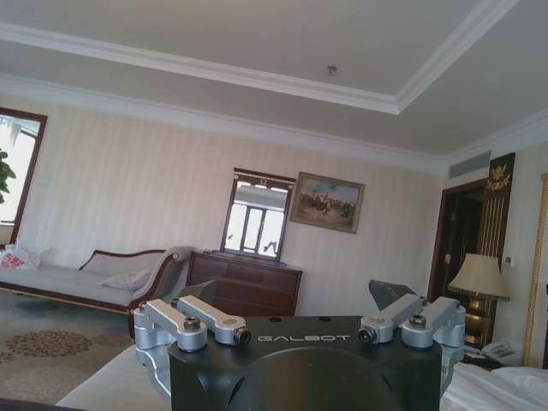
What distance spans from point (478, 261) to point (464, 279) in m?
0.18

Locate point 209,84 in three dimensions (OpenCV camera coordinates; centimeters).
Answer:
(-61.8, -117.8, 316.9)

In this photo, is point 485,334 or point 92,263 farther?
point 92,263

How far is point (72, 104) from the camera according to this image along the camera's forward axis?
3881 mm

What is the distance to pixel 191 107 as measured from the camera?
3814mm

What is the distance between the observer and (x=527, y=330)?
2.42 m

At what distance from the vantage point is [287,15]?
7.261 feet

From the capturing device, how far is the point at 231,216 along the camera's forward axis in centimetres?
387.2

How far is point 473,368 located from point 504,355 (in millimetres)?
612

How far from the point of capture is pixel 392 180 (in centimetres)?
399.0

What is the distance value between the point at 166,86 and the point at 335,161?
6.587 feet

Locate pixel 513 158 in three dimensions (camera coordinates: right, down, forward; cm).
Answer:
(206.1, -43.8, 289.2)

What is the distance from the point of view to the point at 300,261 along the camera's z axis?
385.9 cm

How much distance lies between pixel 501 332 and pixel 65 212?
4442mm

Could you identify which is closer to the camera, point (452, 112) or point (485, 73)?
point (485, 73)

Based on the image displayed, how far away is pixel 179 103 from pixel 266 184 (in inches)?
52.45

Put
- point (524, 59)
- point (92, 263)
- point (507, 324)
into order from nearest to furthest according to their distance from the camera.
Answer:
point (524, 59)
point (507, 324)
point (92, 263)

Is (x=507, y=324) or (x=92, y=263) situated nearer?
(x=507, y=324)

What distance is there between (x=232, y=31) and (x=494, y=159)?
2.58 metres

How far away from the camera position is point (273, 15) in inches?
88.05

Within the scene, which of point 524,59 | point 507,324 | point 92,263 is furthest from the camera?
point 92,263

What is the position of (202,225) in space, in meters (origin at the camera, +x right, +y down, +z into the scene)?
(-0.828, 0.185, 3.859)

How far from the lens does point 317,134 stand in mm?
3978
